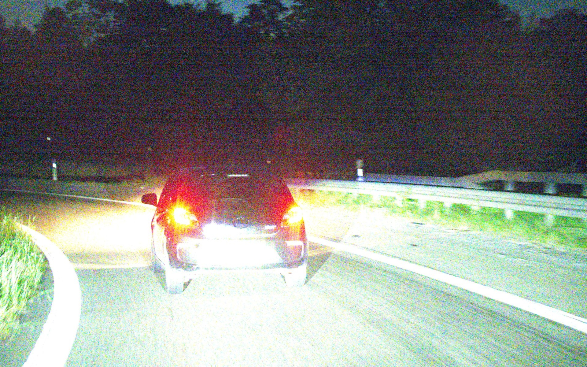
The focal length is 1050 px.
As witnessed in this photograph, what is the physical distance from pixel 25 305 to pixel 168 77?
37.4 meters

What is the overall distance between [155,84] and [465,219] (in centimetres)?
2742

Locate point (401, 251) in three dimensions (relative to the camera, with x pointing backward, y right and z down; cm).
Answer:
(-1750, 183, 119)

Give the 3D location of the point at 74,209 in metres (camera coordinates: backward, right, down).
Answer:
(-30.88, -6.40, 0.86)

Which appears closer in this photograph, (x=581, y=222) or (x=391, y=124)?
(x=581, y=222)

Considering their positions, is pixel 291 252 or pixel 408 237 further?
pixel 408 237

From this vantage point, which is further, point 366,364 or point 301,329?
point 301,329

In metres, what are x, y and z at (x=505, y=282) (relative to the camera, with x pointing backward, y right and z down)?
(-13.47, 2.76, 1.31)

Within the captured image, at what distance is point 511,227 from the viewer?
65.1ft

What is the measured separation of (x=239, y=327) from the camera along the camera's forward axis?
1048 cm

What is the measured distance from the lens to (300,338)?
9813 mm

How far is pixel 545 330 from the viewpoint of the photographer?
9912 mm

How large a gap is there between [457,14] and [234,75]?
15158 millimetres

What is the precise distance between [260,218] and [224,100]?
3688 centimetres

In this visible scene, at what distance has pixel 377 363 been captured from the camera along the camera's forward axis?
8565 mm

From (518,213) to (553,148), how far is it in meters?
40.5

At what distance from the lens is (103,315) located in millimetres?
11674

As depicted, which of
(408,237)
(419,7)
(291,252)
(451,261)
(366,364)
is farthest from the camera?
(419,7)

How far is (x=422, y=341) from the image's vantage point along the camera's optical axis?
9.61 m

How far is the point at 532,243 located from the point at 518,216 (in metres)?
2.50

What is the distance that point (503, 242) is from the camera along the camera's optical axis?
18278 mm

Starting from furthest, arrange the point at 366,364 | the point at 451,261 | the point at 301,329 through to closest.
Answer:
the point at 451,261 > the point at 301,329 > the point at 366,364

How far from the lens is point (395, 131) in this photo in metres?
33.2
